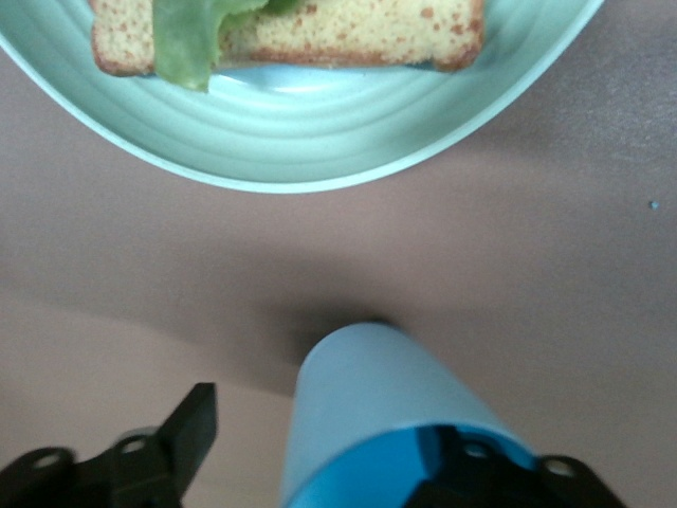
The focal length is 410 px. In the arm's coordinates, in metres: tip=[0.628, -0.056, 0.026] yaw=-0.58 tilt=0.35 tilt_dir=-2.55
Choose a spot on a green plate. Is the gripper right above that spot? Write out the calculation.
Green plate: at (273, 129)
Where the gripper would land: (328, 364)
Gap right in the picture ≈ -0.015 m
Gap up in the picture ≈ 0.107 m
Picture right, in the arm's axes = (cos(yaw), sin(yaw)) = (cos(-0.58), sin(-0.58)) = (0.836, -0.548)
Picture up, in the arm's axes = (-sin(yaw), cos(yaw)) = (0.548, 0.836)
Move = gap right · picture right + gap up · picture up = -0.015 · (0.836, -0.548) + 0.107 · (0.548, 0.836) = (0.046, 0.098) m
Target = tip + move = (0.628, -0.056) + (0.046, 0.098) = (0.674, 0.042) m
Length of the move = √(0.046² + 0.098²) = 0.108 m
Lined up (within 0.02 m)? 0.108 ≥ 0.02, so no
